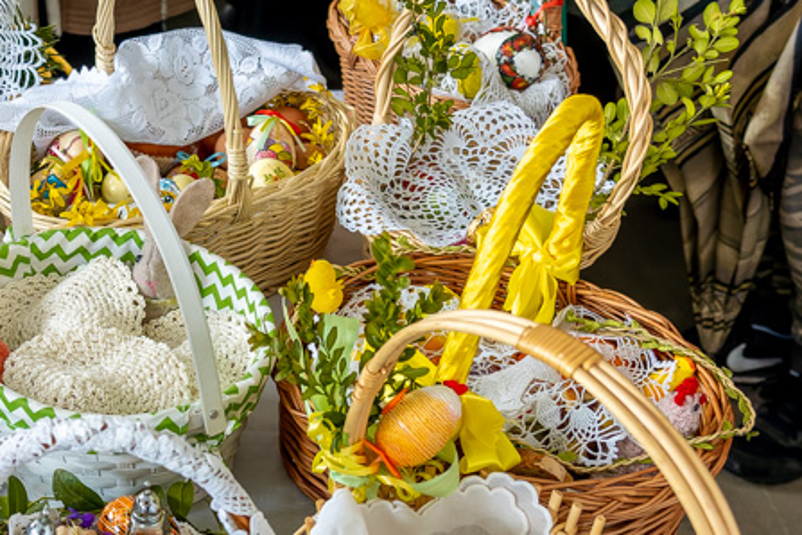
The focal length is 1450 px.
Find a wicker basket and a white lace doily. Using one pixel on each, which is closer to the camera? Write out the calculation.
Wicker basket: pixel (594, 494), depth ≈ 101.4 cm
White lace doily: pixel (165, 87), depth ≈ 133.4 cm
Depths: 101.4 < 133.4
Closer: wicker basket
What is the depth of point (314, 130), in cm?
135.5
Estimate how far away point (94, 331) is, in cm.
107.7
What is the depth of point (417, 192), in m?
1.333
